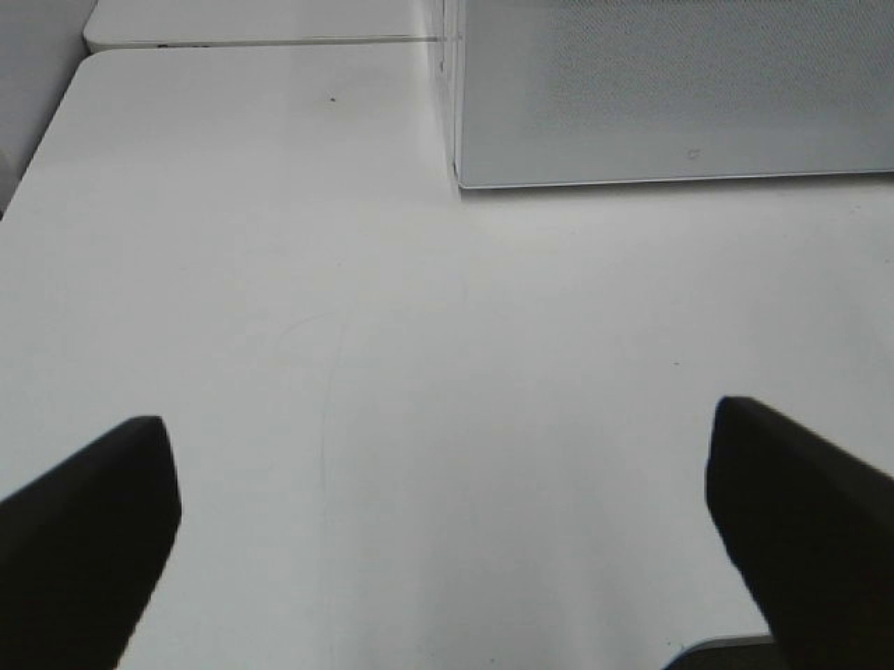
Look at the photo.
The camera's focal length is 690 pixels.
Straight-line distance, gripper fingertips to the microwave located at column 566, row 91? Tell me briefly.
About 408 millimeters straight-line.
